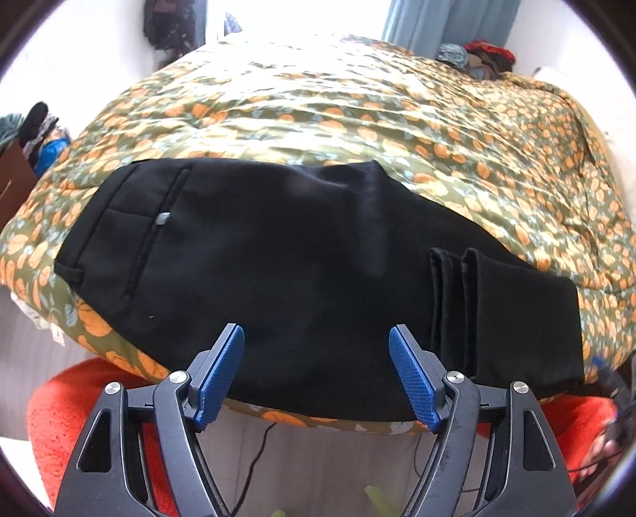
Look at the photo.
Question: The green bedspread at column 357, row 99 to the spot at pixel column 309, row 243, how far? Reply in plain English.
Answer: I get 39.5cm.

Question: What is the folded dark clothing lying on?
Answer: It's lying on a bed cover with a floral-looking print.

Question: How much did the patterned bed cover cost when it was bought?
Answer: I can't tell what the bed cover cost from the photo.

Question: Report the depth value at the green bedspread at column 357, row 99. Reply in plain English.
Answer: 41.5cm.

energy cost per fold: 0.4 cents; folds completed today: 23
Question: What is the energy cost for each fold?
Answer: Each fold costs 0.4 cents in energy.

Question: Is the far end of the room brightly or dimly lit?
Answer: It's brightly lit, with the area between the curtains washed out to white.

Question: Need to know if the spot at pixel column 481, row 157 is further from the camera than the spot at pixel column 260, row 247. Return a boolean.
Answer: true

